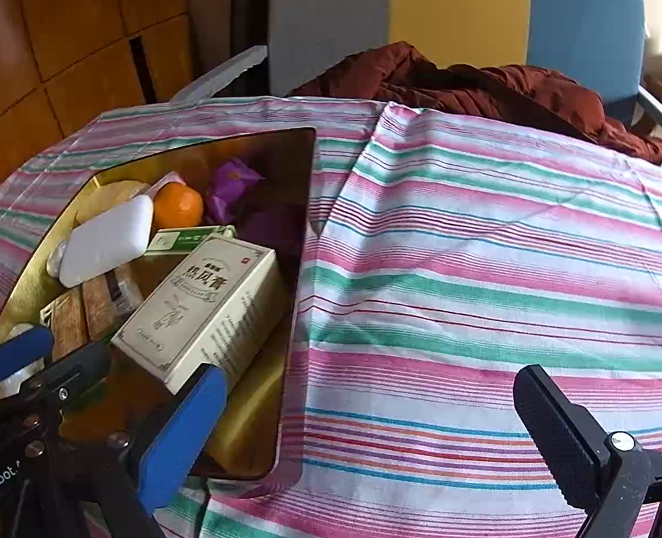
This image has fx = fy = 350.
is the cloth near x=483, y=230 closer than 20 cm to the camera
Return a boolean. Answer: False
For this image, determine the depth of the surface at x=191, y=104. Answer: The camera is 54.4 cm from the surface at x=191, y=104.
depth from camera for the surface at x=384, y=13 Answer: 73.0 cm.
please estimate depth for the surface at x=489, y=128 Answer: Close to 37.1 cm.
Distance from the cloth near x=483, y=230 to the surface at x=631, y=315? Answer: Around 14.2 cm, point to point.
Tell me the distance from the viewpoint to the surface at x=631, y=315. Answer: About 18.7 cm.
